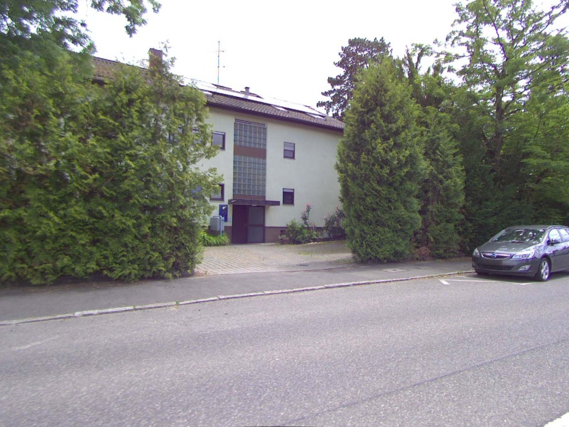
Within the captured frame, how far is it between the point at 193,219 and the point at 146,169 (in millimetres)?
1697

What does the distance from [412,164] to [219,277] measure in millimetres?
7729

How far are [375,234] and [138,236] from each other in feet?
24.7

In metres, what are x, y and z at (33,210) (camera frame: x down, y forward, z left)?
(-0.07, 7.15, 5.16)

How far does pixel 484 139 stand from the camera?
717 inches

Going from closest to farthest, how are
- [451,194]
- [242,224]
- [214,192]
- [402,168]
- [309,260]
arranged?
[214,192] → [402,168] → [309,260] → [451,194] → [242,224]

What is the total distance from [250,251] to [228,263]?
12.9ft

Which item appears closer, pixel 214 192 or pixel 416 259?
pixel 214 192

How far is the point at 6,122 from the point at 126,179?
2.59 meters

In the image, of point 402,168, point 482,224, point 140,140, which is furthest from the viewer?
point 482,224

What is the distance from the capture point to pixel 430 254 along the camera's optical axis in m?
13.9

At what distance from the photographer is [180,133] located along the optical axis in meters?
9.64

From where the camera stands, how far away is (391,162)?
11.8 metres

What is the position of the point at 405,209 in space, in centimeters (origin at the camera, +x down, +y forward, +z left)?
(-14, 1282, -442)

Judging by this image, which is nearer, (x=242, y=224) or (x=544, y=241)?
(x=544, y=241)

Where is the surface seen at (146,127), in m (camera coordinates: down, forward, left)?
(-2.04, 8.60, 3.40)

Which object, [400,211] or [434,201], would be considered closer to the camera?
[400,211]

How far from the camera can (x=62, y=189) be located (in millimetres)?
7388

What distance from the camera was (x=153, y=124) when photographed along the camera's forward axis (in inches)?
345

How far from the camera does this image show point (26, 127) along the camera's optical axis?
23.7 ft

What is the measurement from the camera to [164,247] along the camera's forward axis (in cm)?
846

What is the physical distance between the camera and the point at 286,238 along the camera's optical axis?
1990cm

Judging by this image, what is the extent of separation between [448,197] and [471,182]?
208cm
